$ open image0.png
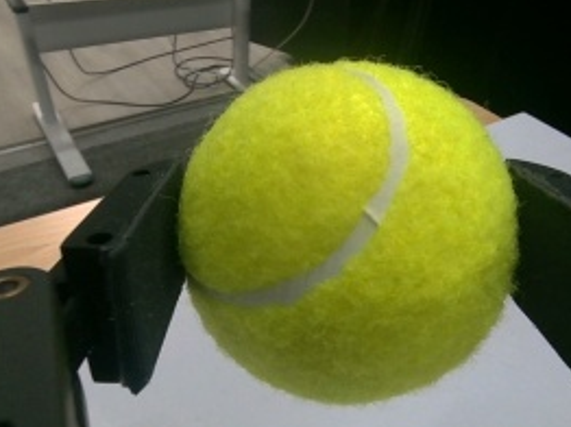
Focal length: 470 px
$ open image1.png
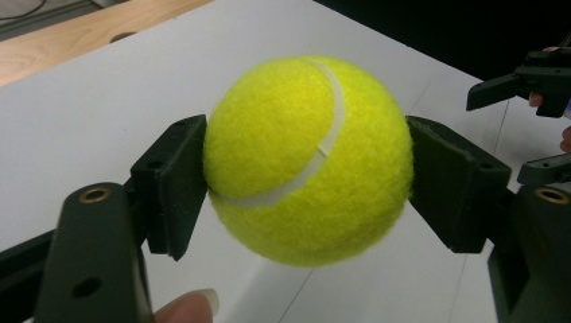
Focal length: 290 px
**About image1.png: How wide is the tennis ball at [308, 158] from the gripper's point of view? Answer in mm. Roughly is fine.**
67 millimeters

